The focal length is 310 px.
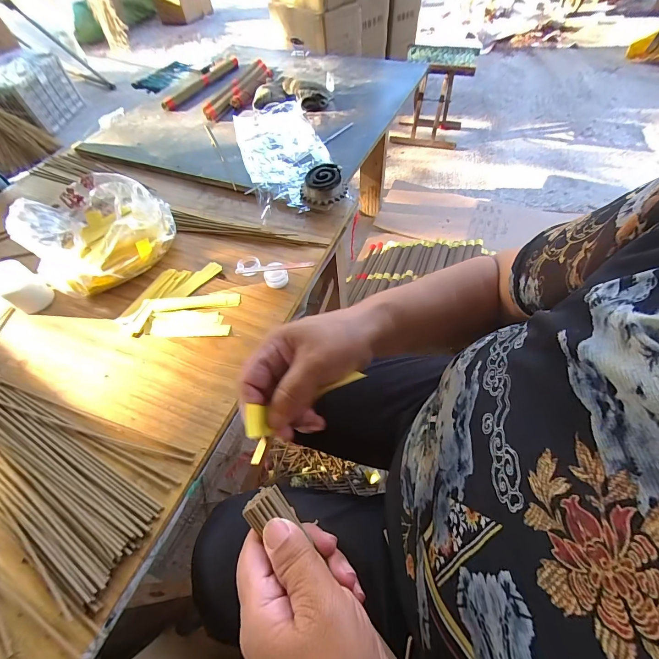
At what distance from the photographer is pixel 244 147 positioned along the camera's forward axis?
0.67 meters

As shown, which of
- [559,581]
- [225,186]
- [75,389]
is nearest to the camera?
[559,581]

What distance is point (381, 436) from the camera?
0.41 m

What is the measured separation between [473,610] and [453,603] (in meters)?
0.01

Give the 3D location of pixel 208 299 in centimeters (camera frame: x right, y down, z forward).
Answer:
(-19.1, -4.7, 49.4)

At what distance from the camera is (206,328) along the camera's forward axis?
0.47 metres

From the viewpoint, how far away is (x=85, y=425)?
1.288 ft

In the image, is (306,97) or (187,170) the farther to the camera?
(306,97)

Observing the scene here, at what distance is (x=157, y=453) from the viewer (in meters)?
0.37

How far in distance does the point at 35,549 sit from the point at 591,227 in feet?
1.90

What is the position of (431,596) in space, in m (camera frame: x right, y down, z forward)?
(0.061, 0.161, 0.188)

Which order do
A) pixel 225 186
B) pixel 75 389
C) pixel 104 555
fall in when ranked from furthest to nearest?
pixel 225 186, pixel 75 389, pixel 104 555

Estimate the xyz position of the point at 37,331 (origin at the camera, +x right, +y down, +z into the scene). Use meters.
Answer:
(-0.452, 0.002, 0.484)

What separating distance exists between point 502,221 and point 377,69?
647 mm

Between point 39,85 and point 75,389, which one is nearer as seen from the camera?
point 75,389

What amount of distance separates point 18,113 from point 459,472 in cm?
265.9

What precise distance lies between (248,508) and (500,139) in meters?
1.79

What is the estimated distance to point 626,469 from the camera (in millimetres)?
127

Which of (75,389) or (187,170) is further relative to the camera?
(187,170)

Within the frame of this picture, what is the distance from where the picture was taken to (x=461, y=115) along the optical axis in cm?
154.9

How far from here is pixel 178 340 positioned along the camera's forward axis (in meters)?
0.46

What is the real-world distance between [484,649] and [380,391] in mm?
273

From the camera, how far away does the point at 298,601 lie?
0.496ft
